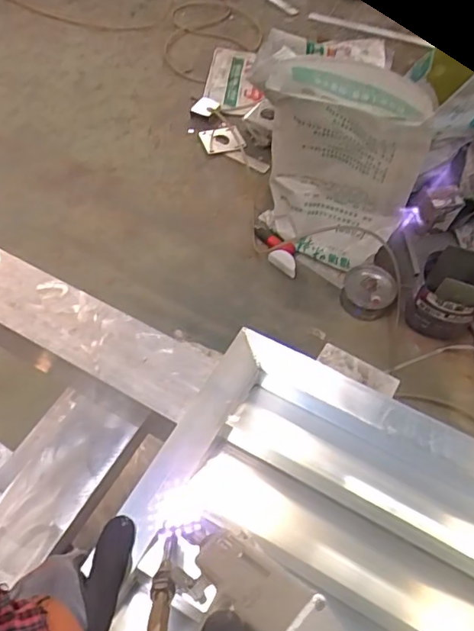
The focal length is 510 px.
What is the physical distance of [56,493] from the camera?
0.657m

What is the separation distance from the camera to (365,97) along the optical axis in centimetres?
130.7

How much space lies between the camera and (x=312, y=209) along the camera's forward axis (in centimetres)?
163.5

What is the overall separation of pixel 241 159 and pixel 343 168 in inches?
25.05

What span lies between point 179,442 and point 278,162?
1220 mm

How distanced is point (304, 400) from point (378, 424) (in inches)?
3.12

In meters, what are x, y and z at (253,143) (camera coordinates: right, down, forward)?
(0.063, -0.672, 2.003)

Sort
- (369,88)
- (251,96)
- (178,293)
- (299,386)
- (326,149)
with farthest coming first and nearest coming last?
(251,96) → (178,293) → (326,149) → (369,88) → (299,386)

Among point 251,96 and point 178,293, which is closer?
point 178,293

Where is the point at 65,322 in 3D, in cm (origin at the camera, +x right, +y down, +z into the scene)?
(-23.3, 0.9, 69.4)

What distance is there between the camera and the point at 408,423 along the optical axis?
1.713ft

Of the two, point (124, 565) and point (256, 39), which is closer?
point (124, 565)

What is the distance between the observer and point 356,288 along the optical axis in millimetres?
1570

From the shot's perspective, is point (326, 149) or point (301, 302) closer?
point (326, 149)

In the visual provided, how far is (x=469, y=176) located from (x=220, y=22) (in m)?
1.641

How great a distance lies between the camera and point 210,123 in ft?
6.828

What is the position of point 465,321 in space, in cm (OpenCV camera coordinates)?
(64.6, 1.7, 145.0)

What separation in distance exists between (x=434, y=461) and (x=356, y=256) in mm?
1155

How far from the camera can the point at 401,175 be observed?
4.672 feet

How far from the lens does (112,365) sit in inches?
25.82

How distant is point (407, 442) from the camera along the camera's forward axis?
1.699 feet

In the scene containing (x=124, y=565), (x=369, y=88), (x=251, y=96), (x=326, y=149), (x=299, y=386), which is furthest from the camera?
(x=251, y=96)

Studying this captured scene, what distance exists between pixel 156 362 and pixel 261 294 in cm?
100.7
